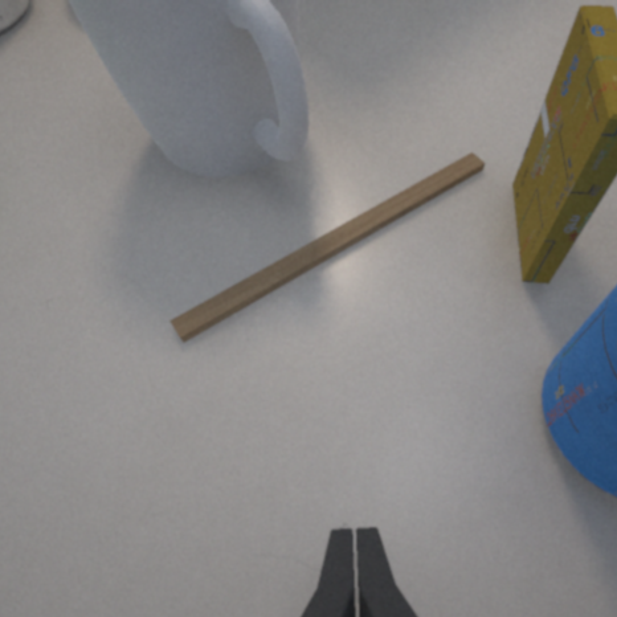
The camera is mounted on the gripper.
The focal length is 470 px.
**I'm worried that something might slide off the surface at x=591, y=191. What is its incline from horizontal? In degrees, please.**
Roughly 90 deg

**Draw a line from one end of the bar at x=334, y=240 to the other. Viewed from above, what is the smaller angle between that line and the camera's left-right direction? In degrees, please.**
Roughly 33 deg

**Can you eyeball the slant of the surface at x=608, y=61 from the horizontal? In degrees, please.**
Roughly 0 deg

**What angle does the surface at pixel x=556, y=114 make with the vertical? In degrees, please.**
Roughly 0 deg

